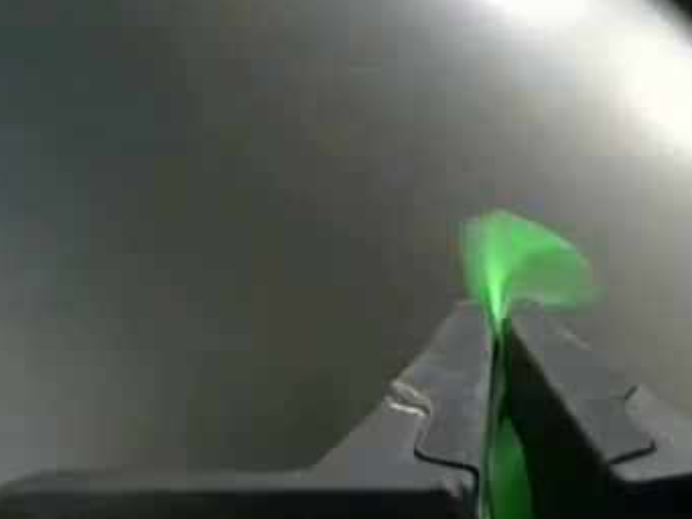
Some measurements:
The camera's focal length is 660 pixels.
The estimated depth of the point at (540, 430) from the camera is 0.08 meters.
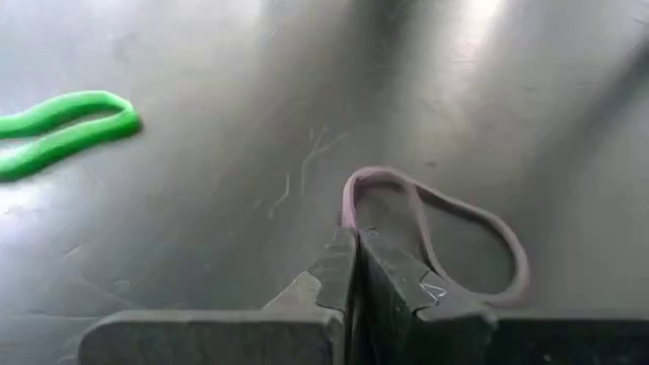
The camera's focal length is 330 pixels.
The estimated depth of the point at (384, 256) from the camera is 0.08 meters.
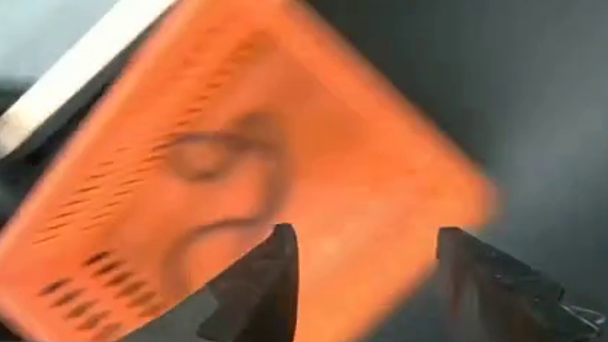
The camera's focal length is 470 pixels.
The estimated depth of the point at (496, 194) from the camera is 0.20 meters.
